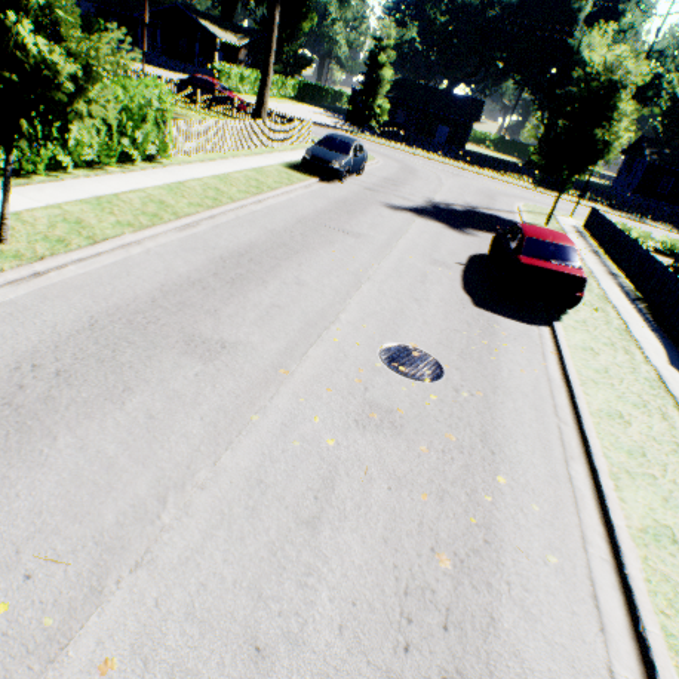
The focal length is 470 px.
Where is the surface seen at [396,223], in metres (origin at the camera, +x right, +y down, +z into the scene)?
(1.99, -4.06, 16.35)

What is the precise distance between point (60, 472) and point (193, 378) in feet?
6.47

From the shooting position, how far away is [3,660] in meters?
3.17

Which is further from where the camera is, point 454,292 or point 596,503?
point 454,292

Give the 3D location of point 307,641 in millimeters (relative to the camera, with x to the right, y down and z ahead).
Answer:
(-243, 2326, 3724)

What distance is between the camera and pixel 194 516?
14.5 ft

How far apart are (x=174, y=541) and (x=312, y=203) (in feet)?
43.6

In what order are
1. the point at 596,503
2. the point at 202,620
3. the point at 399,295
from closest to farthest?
the point at 202,620 < the point at 596,503 < the point at 399,295

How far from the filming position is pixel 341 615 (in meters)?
3.96

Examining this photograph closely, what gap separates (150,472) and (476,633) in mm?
3335

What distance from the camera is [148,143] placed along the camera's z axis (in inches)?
563

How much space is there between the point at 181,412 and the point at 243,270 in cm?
461

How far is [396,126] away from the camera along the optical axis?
4652cm

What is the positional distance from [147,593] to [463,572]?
9.30 feet

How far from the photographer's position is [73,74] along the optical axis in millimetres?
7333

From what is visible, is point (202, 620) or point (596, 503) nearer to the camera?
point (202, 620)

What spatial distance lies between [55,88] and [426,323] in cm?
775

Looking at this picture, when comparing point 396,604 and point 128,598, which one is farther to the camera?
point 396,604

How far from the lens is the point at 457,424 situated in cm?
674

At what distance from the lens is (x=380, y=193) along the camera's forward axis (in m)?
20.4

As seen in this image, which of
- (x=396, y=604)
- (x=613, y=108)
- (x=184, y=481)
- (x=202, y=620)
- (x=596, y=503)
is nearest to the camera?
(x=202, y=620)

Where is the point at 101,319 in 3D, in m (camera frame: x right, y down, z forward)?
(-3.41, -0.30, 6.85)

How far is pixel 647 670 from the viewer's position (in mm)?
4197
